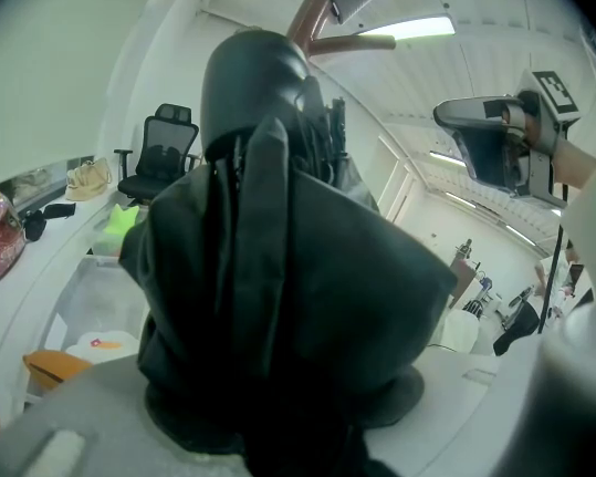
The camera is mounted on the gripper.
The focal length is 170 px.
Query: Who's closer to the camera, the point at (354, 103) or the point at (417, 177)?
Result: the point at (354, 103)
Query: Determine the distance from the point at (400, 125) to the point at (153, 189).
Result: ~4.41 m
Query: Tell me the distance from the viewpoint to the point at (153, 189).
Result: ~0.97 m
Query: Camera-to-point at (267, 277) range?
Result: ~0.07 m
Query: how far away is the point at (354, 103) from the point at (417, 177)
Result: ~3.95 m
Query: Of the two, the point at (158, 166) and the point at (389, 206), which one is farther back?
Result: the point at (389, 206)
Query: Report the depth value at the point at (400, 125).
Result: ~3.02 m
